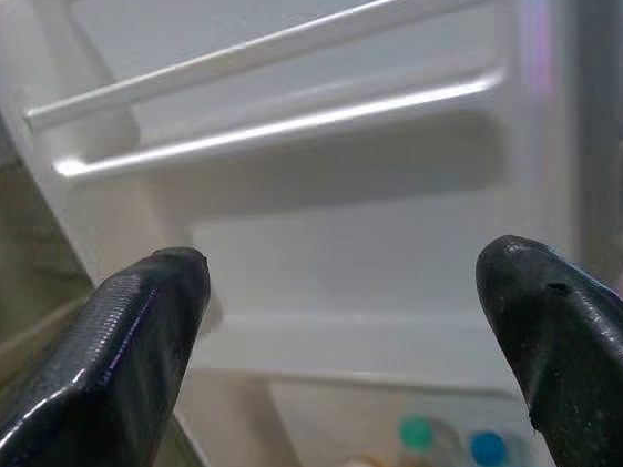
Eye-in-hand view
Q: Can you tell me which is farther away, the spot at pixel (x=281, y=400) or the spot at pixel (x=99, y=19)? Use a full sentence.
A: Given the spot at pixel (x=281, y=400) and the spot at pixel (x=99, y=19), the farther one from the lens is the spot at pixel (x=281, y=400).
Q: Depth estimate for the spot at pixel (x=557, y=189), please. A rough figure will do. Use a full sentence.
A: From the look of it, the spot at pixel (x=557, y=189) is 23 centimetres from the camera.
Q: Please report the distance between the lens and the spot at pixel (x=337, y=356). A rough figure will do. Tell me briefly.
A: The spot at pixel (x=337, y=356) sits 36 centimetres from the camera.
